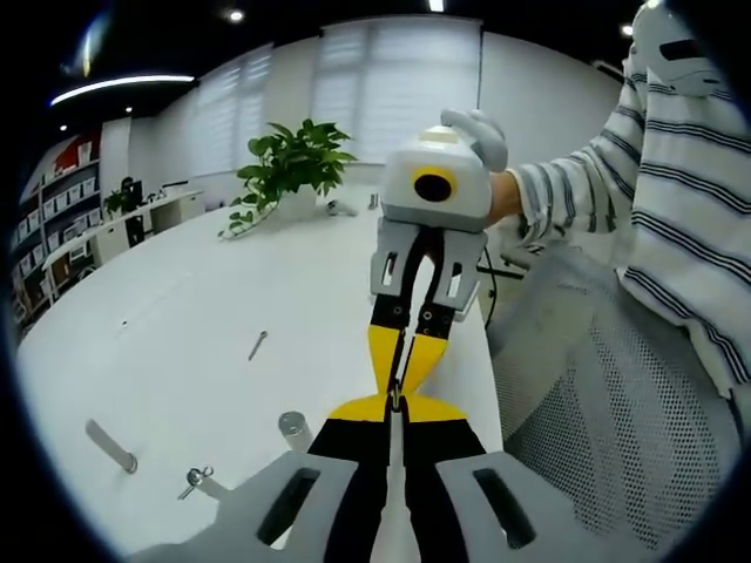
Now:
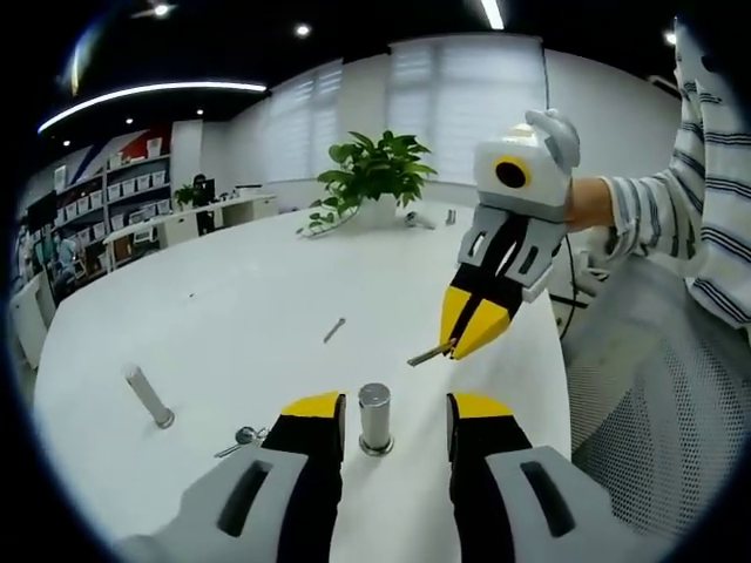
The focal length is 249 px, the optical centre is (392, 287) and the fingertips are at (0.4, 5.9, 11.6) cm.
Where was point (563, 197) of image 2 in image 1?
[489, 207]
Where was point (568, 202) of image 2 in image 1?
[491, 210]
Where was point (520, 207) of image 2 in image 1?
[440, 220]
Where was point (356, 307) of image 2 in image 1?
[279, 315]
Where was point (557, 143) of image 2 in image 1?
[483, 148]
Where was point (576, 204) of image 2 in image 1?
[494, 207]
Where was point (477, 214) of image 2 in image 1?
[383, 229]
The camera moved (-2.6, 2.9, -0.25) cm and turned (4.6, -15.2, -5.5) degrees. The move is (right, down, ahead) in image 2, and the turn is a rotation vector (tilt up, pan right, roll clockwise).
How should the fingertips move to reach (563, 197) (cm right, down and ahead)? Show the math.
Match in image 1: (489, 207)
Lens distortion: too large to triangulate
Estimated depth ≈ 13.7 cm
Right of the camera ≈ 12.0 cm
Down from the camera ≈ -6.3 cm
From the fingertips = (right, down, depth) - fingertips = (12.0, -6.3, 13.7) - (0.4, 5.9, 11.6) = (11.6, -12.2, 2.1) cm
Would closing now pinch that exact spot? no
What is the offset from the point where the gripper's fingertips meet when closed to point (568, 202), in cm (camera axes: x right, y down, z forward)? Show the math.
Match in image 1: (491, 210)
Lens distortion: too large to triangulate
Estimated depth ≈ 15.1 cm
Right of the camera ≈ 13.7 cm
Down from the camera ≈ -6.6 cm
From the fingertips = (right, down, depth) - fingertips = (13.7, -6.6, 15.1) - (0.4, 5.9, 11.6) = (13.3, -12.5, 3.5) cm
Would closing now pinch that exact spot? no
